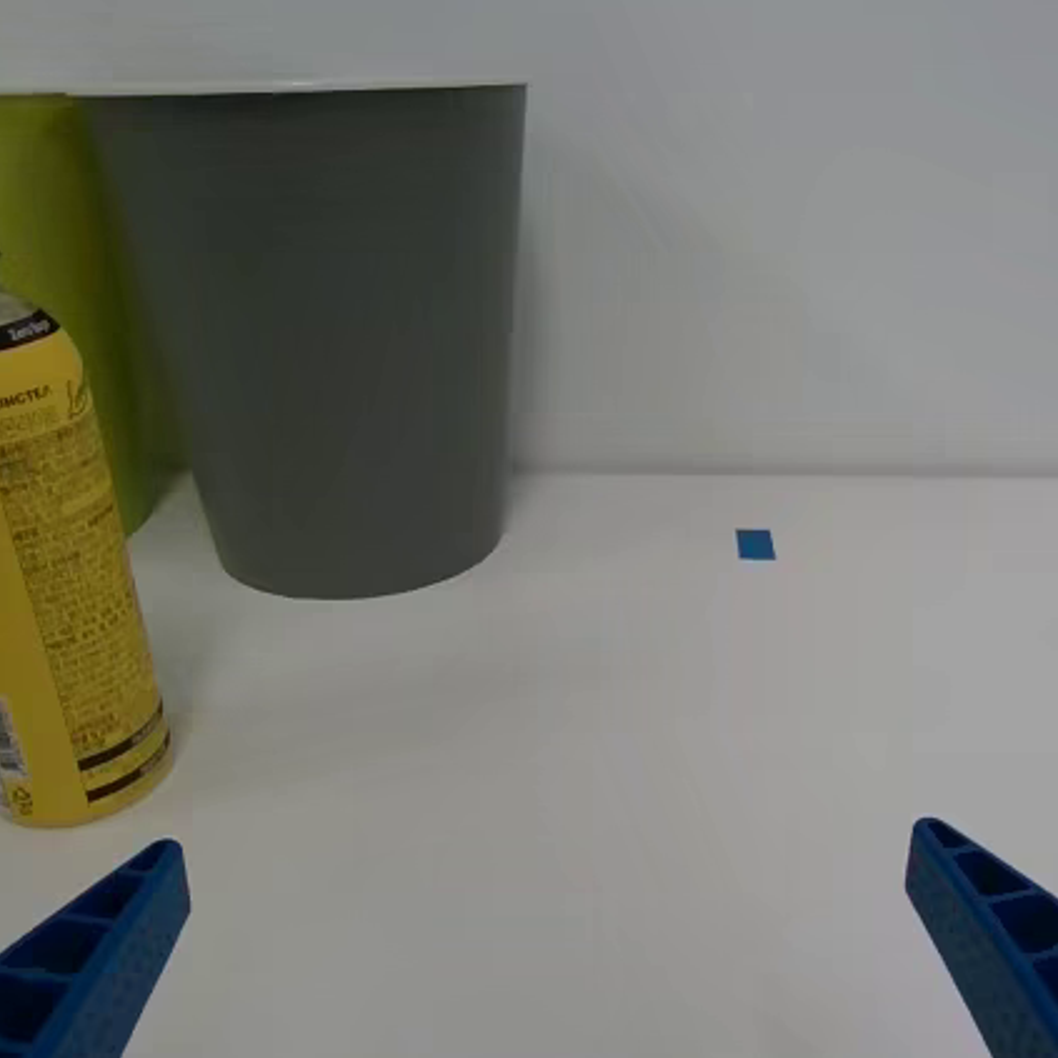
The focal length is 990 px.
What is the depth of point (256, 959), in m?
0.286
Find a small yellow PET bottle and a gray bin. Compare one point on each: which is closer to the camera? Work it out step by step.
Small yellow PET bottle: pixel (41, 586), depth ≈ 29.8 cm
Gray bin: pixel (328, 336), depth ≈ 42.0 cm
Depths: 29.8 < 42.0
Closer to the camera: small yellow PET bottle
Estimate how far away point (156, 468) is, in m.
0.649
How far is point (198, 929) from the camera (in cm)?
29.6
